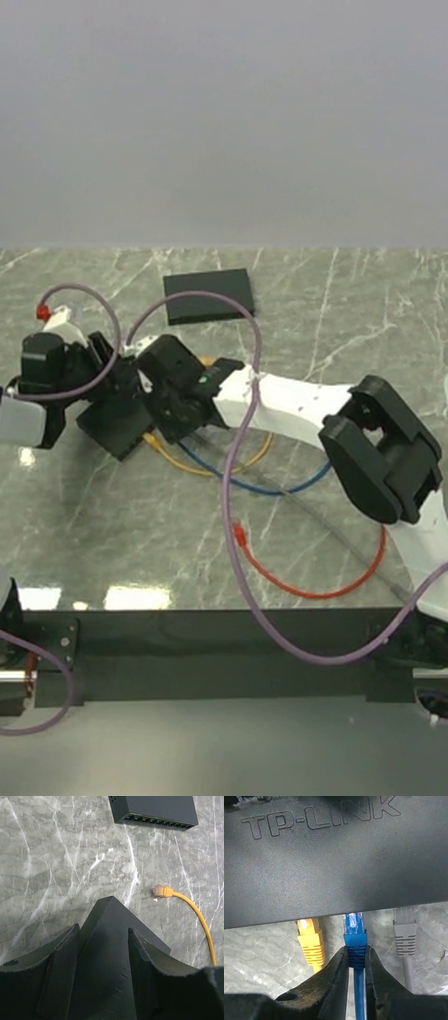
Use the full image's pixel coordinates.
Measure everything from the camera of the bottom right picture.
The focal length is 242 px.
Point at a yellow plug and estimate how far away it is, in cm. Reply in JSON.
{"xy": [311, 941], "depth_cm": 14.6}
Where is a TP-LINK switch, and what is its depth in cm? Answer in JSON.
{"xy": [349, 857], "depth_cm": 11.9}
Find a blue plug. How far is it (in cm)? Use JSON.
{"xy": [355, 935], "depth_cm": 14.1}
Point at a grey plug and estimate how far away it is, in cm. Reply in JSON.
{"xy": [405, 937], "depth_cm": 14.6}
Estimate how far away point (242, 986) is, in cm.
17.6
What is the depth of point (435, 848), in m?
0.115
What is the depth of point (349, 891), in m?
0.125
